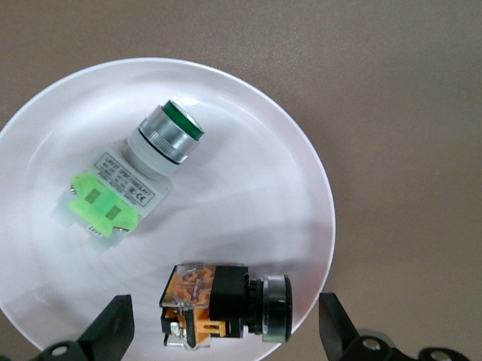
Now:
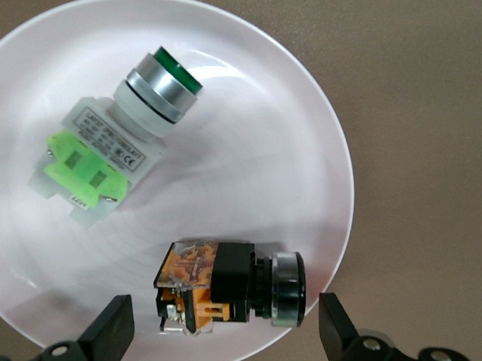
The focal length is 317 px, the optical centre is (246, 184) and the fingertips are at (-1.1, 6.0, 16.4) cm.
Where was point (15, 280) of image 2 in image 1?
[30, 297]
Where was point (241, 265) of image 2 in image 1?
[236, 287]
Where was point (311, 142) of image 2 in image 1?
[298, 177]
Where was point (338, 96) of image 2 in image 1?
[320, 137]
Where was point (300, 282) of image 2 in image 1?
[287, 302]
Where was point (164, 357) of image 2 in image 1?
out of view
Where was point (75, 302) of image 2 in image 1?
[85, 319]
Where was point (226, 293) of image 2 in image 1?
[223, 312]
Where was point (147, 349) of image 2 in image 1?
out of view
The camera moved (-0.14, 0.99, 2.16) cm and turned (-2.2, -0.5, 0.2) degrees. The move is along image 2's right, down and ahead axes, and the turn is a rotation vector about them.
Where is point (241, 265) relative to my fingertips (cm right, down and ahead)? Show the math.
Same point in image 1: (236, 287)
Lens distortion: small
Corrected for the turn = (236, 287) rotated by (2.2, 0.5, -0.2) degrees = (239, 274)
Shift in y = 274 − 265 = 9 px, too small to triangulate
Depth ≈ 14.8 cm
Right of the camera = (x − centre x) × depth ÷ focal length = (241 − 246) × 14.8 ÷ 317 = -0.2 cm
Down from the camera = (y − centre y) × depth ÷ focal length = (265 − 184) × 14.8 ÷ 317 = 3.8 cm
Offset = (right, down, depth) − fingertips = (-0.2, 3.8, 14.8) − (-1.1, 6.0, 16.4) = (0.9, -2.2, -1.6) cm
Would the fingertips close on that exact spot? no
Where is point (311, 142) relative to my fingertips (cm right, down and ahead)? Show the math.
Same point in image 1: (298, 177)
Lens distortion: small
Corrected for the turn = (298, 177) rotated by (2.2, 0.5, -0.2) degrees = (301, 165)
Shift in y = 165 − 142 = 23 px
Pixels from centre = 165 − 184 = -19 px
Depth = (focal length × move down − pixels from centre × move ahead) ÷ shift = (317 × 0.99 − (-19) × 2.16) ÷ 23 = (313.83 − (-41.04)) ÷ 23 = 354.87 ÷ 23 = 15.4 cm
Right of the camera = (x − centre x) × depth ÷ focal length = (311 − 246) × 15.4 ÷ 317 = 3.2 cm
Down from the camera = (y − centre y) × depth ÷ focal length = (142 − 184) × 15.4 ÷ 317 = -2.0 cm
Offset = (right, down, depth) − fingertips = (3.2, -2.0, 15.4) − (-1.1, 6.0, 16.4) = (4.3, -8.0, -1.0) cm
Would the fingertips close on that exact spot? no
